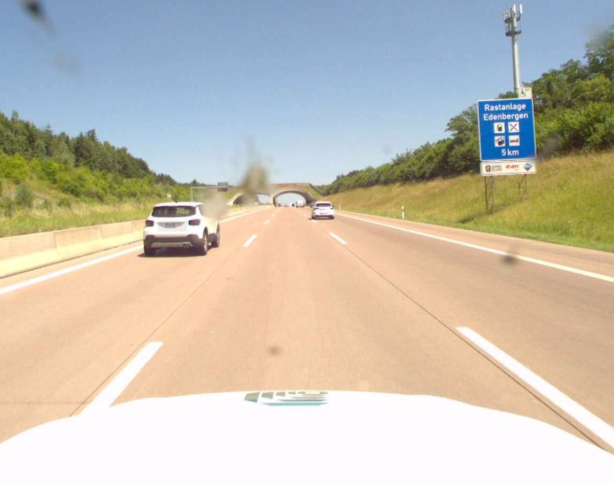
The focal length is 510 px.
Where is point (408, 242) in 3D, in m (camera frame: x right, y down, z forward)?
(3.47, -0.07, 18.29)

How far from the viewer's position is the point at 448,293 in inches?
332

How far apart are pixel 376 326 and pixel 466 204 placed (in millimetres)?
34486

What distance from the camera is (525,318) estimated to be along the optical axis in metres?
6.67

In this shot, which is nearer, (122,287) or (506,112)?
(122,287)

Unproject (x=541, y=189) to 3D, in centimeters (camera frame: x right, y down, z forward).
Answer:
(1322, -307, 2987)

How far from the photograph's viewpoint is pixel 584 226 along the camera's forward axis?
2101cm

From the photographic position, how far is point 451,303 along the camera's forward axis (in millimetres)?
7597

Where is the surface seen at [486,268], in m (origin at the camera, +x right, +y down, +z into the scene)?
(3.79, 0.51, 11.32)

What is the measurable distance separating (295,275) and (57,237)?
23.8ft

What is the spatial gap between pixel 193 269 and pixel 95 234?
6.50 meters

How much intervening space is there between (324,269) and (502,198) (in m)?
26.1

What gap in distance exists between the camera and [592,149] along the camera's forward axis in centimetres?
3364

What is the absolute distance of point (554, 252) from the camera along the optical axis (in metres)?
14.4

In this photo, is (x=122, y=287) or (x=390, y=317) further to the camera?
(x=122, y=287)

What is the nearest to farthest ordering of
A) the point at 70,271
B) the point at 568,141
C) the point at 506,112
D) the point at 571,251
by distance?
the point at 70,271 < the point at 571,251 < the point at 506,112 < the point at 568,141

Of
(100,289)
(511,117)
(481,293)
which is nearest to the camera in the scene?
(481,293)

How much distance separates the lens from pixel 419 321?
6.71 metres

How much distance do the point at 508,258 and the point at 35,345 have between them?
36.1ft

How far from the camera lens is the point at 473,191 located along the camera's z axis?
131ft

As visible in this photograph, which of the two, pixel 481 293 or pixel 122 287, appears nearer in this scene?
pixel 481 293

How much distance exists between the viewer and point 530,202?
95.6 ft

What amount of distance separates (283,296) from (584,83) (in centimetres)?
7961
